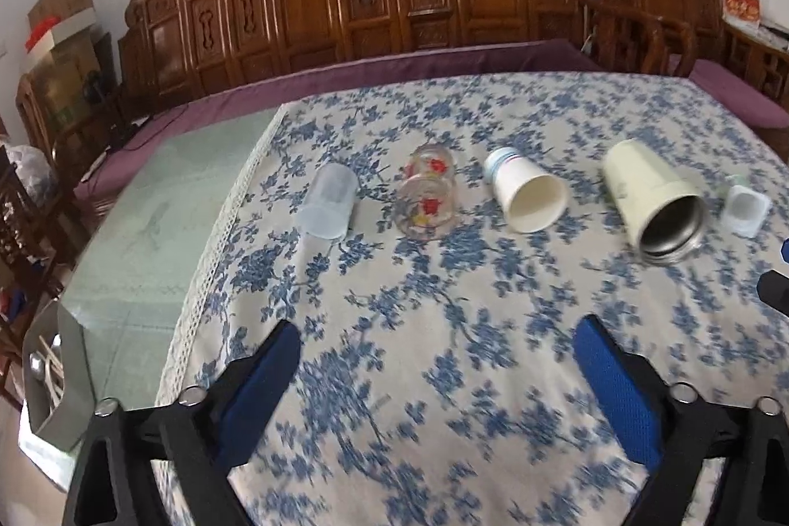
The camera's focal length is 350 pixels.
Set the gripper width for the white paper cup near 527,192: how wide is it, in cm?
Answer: 6.1 cm
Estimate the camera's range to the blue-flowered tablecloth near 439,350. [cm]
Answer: 28.3 cm
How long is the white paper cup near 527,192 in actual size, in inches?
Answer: 3.8 in
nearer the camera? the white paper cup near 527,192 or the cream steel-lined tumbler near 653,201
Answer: the cream steel-lined tumbler
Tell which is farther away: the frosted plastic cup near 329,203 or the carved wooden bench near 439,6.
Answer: the carved wooden bench
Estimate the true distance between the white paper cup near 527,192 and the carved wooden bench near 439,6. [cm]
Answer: 111.1 cm
